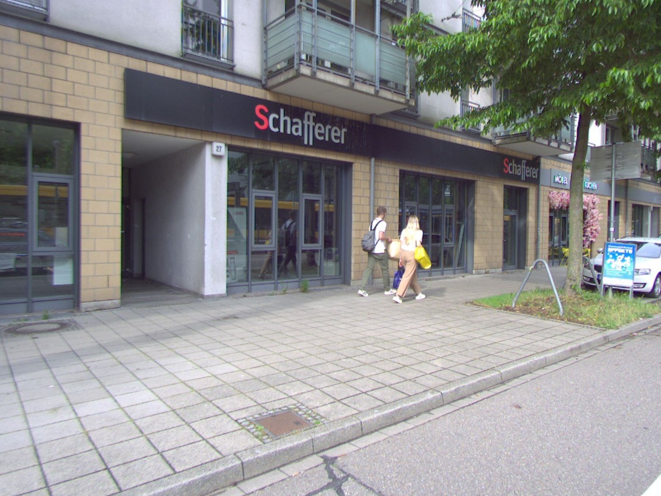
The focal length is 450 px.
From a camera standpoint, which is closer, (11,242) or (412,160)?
(11,242)

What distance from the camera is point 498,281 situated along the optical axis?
41.2 ft

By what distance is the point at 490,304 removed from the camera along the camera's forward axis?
880cm

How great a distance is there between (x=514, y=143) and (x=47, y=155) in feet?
44.2

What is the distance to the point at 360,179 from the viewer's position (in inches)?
438

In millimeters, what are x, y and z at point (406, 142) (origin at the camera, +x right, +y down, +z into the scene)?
(2071, -2741, 11987)

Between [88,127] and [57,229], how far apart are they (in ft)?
6.78

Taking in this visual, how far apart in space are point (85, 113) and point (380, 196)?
679cm

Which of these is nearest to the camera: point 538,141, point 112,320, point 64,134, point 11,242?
point 112,320

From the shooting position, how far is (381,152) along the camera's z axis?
11.4 meters

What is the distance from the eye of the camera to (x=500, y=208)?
49.7 ft

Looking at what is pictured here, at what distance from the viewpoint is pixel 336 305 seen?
836 centimetres

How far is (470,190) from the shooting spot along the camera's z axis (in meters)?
14.6

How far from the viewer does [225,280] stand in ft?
34.9

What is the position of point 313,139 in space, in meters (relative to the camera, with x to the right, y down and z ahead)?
(-0.36, -2.33, 10.04)

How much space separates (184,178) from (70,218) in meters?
2.51

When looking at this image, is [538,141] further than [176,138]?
Yes

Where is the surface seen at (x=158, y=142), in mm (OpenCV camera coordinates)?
(-3400, -2022, 9021)

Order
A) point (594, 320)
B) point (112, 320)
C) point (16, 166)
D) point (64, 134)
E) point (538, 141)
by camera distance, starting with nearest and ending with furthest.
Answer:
1. point (112, 320)
2. point (594, 320)
3. point (64, 134)
4. point (16, 166)
5. point (538, 141)

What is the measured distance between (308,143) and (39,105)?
493cm

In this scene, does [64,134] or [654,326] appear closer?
[654,326]

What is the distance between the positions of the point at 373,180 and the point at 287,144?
2.58 metres

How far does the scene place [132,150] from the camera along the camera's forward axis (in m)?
10.1
